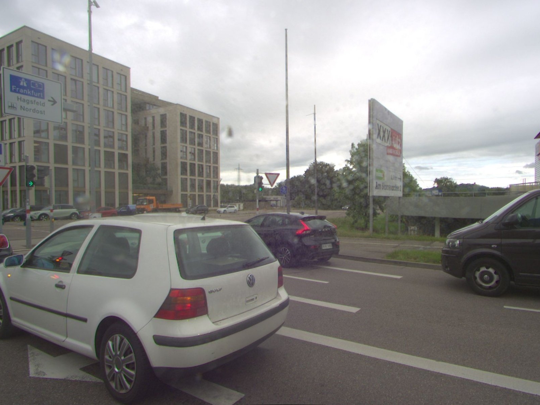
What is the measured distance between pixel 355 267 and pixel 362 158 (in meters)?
23.1

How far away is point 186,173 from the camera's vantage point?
77444mm

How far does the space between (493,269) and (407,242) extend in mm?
6959

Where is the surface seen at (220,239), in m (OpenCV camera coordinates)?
(-0.50, 0.36, 3.38)

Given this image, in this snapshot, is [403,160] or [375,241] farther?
[403,160]

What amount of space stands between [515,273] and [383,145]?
35.9 ft

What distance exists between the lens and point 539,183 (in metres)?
53.1

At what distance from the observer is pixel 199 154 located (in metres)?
80.8

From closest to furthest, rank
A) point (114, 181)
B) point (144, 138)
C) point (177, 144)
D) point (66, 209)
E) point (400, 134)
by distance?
point (400, 134)
point (66, 209)
point (114, 181)
point (177, 144)
point (144, 138)

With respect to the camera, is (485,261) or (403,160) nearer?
(485,261)

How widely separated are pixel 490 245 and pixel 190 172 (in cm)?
7603

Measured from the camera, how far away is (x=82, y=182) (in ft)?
188

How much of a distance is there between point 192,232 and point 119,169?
65.8 m

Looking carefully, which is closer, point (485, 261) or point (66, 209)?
point (485, 261)

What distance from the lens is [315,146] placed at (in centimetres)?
3427

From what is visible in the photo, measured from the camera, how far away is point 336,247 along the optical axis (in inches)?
355

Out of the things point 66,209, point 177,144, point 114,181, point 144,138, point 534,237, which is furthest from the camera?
point 144,138

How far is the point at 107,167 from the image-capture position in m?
60.5

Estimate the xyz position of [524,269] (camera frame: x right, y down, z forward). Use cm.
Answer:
(433, 110, 543)

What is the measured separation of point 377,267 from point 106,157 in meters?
61.5

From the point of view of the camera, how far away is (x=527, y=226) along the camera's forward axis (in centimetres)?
549

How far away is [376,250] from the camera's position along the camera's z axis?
10953 mm

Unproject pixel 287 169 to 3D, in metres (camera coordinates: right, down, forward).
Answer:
(1.07, -1.85, 19.55)
